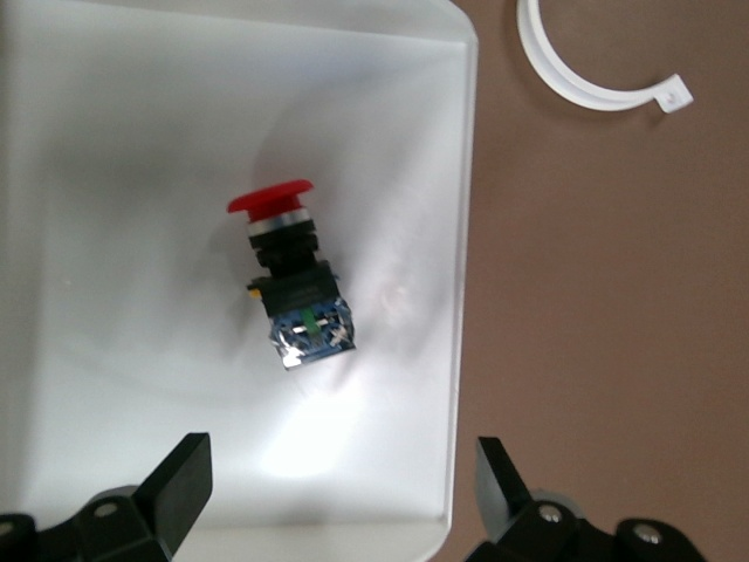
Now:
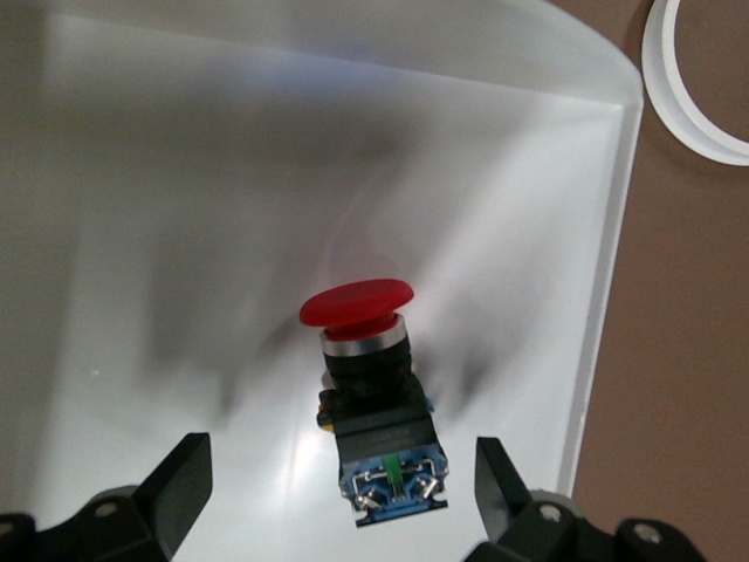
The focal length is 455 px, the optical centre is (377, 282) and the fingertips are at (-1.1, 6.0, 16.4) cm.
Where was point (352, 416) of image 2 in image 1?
[273, 279]
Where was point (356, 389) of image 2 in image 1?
[274, 258]
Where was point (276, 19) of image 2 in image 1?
out of view
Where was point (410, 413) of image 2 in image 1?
[316, 274]
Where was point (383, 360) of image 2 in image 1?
[291, 233]
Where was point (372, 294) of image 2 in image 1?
[280, 186]
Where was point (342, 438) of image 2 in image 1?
[267, 295]
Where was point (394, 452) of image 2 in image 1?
[308, 306]
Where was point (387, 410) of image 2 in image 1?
[299, 273]
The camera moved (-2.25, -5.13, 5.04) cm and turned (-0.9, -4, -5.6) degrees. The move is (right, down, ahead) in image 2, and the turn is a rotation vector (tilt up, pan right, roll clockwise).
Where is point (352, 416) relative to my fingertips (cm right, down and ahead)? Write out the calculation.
Same point in image 1: (273, 279)
Lens distortion: small
Corrected for the turn = (273, 279) rotated by (0.9, 4, 5.6) degrees = (307, 263)
Disparity in y = 263 - 416 = -153 px
Pixels from centre = 263 - 282 = -19 px
Depth = (focal length * move down - pixels from centre * move ahead) / disparity = (455 * (-5.13) - (-19) * 5.04) / (-153) = (-2334.15 - (-95.76)) / (-153) = -2238.39 / (-153) = 14.6 cm
Right of the camera = (x - centre x) * depth / focal length = (352 - 377) * 14.6 / 455 = -0.8 cm
Down from the camera = (y - centre y) * depth / focal length = (416 - 282) * 14.6 / 455 = 4.3 cm
From the fingertips = (right, down, depth) - fingertips = (-0.8, 4.3, 14.6) - (-1.1, 6.0, 16.4) = (0.3, -1.7, -1.8) cm
Between the fingers? no
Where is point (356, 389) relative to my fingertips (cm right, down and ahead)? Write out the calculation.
Same point in image 1: (274, 258)
Lens distortion: small
Corrected for the turn = (274, 258) rotated by (0.9, 4, 5.6) degrees = (310, 243)
Disparity in y = 243 - 389 = -146 px
Pixels from centre = 243 - 282 = -39 px
Depth = (focal length * move down - pixels from centre * move ahead) / disparity = (455 * (-5.13) - (-39) * 5.04) / (-146) = (-2334.15 - (-196.56)) / (-146) = -2137.59 / (-146) = 14.6 cm
Right of the camera = (x - centre x) * depth / focal length = (356 - 377) * 14.6 / 455 = -0.7 cm
Down from the camera = (y - centre y) * depth / focal length = (389 - 282) * 14.6 / 455 = 3.4 cm
From the fingertips = (right, down, depth) - fingertips = (-0.7, 3.4, 14.6) - (-1.1, 6.0, 16.4) = (0.4, -2.6, -1.8) cm
Between the fingers? no
